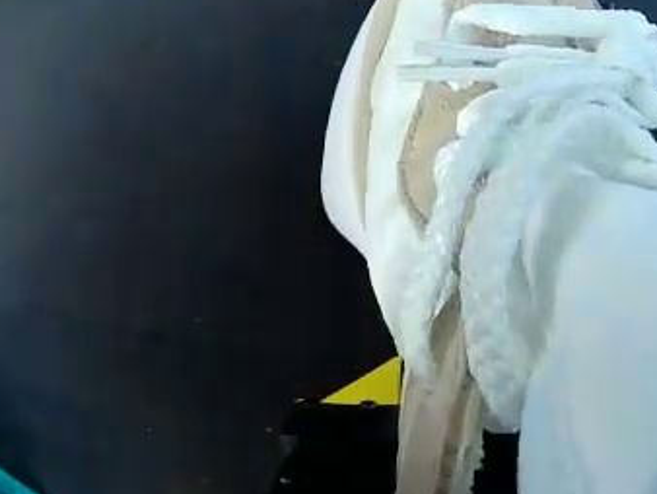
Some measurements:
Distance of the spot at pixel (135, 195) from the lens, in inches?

6.7

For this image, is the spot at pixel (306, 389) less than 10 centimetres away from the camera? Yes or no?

no

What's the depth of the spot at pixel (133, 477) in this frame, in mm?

170

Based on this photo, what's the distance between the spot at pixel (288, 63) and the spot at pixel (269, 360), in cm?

12.4

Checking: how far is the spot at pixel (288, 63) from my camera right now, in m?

0.164

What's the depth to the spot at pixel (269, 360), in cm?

16.3

